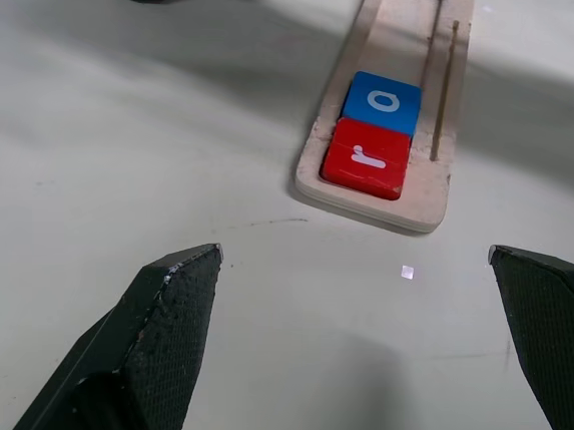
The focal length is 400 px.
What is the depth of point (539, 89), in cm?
21.8
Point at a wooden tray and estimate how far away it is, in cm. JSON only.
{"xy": [402, 33], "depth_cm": 22.0}
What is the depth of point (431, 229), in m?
0.160
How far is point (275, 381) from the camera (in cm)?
12.2
